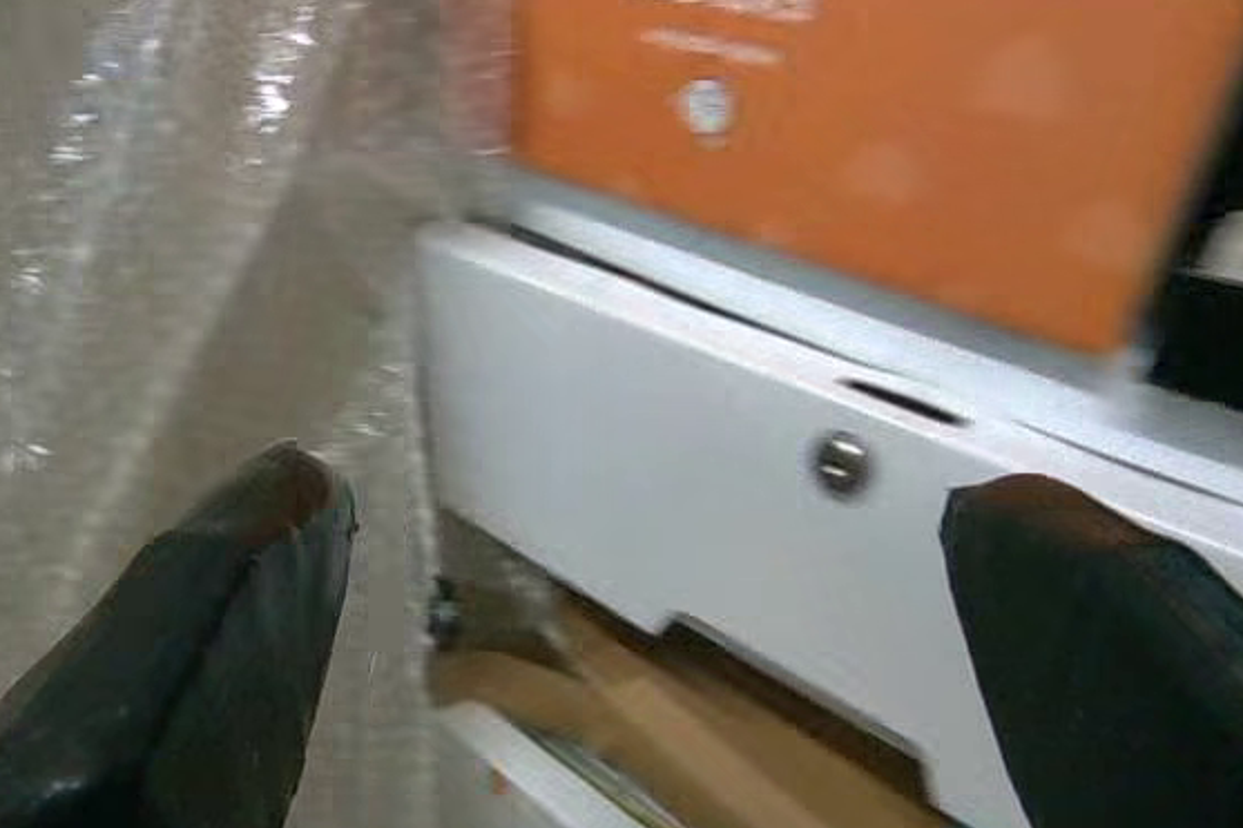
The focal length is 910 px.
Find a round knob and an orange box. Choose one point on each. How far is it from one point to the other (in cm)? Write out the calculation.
Round knob: at (844, 463), depth ~ 28.3 cm
Orange box: at (873, 94), depth ~ 24.6 cm
Difference across the image ~ 10.0 cm
Depth difference = 28.3 - 24.6 = 3.7 cm
Straight-line distance = sqrt(difference across the image**2 + depth difference**2) = sqrt(10.0**2 + 3.7**2) = 10.7 cm
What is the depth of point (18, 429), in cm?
26.2
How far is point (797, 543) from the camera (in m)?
0.31
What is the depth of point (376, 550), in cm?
39.2
